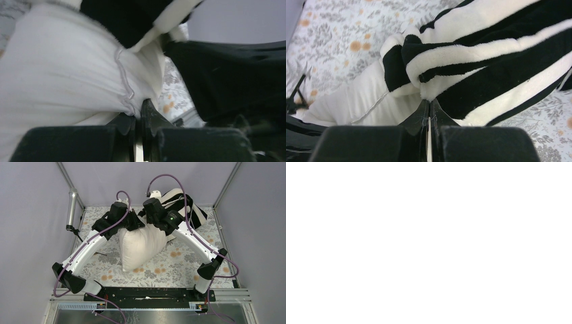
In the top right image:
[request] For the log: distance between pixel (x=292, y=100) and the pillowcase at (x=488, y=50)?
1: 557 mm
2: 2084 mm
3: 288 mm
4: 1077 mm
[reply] 1
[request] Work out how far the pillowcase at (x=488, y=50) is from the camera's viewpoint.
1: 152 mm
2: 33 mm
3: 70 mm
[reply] 1
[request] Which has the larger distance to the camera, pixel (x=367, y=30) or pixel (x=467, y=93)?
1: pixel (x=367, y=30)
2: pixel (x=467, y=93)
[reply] 1
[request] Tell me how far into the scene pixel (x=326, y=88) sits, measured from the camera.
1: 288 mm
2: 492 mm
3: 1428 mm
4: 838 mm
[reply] 2
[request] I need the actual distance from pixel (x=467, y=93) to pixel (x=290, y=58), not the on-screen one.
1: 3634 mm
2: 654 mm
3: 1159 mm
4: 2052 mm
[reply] 2
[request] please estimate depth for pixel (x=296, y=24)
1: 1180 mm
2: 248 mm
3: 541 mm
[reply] 3
